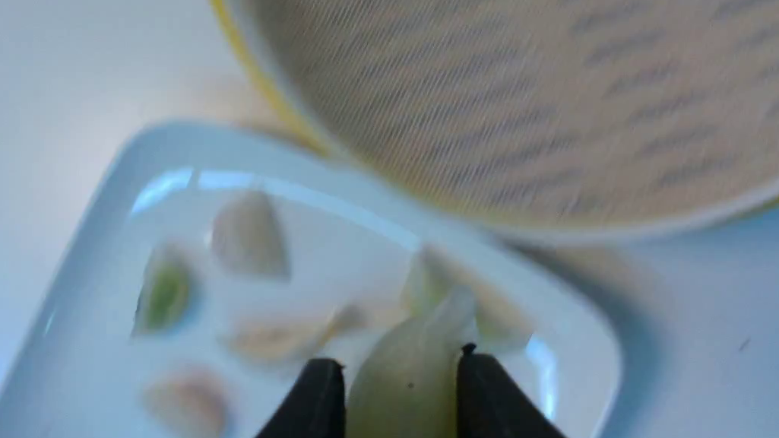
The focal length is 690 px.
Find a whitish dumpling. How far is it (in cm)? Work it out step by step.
Pixel: (248, 236)
Edge pixels: (234, 201), (259, 276)
Size in pixels = sqrt((259 - 234)^2 + (276 - 201)^2) = 79 px
Actual size ≈ 3.6 cm
Depth = focal length * actual size / size in pixels = 690 * 3.6 / 79 = 31.4 cm
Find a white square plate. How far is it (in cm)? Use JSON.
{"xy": [73, 433], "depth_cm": 33.1}
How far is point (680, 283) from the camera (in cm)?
28.5
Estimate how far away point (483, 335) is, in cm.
28.8
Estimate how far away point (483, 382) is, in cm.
10.3
